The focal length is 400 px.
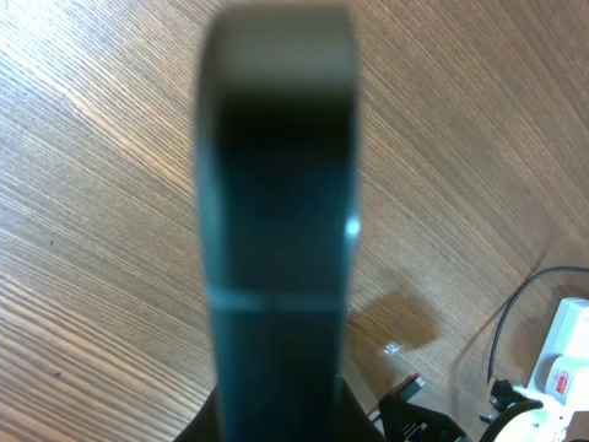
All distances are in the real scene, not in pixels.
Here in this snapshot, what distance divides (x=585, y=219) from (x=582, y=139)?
8.7cm

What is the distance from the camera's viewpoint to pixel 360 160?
33.5cm

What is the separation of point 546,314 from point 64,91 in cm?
50.8

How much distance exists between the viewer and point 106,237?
290mm

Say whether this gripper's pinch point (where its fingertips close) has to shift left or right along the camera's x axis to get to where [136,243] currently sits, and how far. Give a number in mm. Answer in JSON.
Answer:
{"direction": "left", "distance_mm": 116}

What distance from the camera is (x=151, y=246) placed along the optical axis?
30.1 cm

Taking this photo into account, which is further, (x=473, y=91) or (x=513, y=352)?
(x=513, y=352)

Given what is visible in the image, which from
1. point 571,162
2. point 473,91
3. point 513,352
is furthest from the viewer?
point 513,352

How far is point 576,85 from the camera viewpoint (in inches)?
15.14

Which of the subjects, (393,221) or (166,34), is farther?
(393,221)

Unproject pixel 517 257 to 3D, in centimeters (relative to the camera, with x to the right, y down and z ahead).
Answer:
(22.9, 3.7, 41.2)

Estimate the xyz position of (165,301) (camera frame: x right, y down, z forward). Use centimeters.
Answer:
(-10.3, 6.4, 31.3)

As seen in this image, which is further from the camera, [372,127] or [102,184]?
[372,127]

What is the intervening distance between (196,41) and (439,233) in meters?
0.267

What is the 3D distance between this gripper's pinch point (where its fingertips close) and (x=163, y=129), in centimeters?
23.3

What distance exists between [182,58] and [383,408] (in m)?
0.361

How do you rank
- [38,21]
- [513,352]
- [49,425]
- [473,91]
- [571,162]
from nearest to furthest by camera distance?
1. [38,21]
2. [49,425]
3. [473,91]
4. [571,162]
5. [513,352]

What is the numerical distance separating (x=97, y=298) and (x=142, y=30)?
0.197 metres

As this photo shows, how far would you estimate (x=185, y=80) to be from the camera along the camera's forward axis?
0.282 meters

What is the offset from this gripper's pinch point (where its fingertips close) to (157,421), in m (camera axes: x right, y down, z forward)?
(-0.114, 0.138, 0.240)

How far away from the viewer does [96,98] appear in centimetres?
26.8

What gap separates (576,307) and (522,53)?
0.271m

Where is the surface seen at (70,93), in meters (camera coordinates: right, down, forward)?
(-0.151, -0.085, 0.262)

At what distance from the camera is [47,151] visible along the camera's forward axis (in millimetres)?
266

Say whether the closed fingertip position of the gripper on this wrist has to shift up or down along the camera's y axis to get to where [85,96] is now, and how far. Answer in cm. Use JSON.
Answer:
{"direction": "up", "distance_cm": 11.9}

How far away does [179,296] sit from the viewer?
0.316 meters

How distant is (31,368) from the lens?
29.5 cm
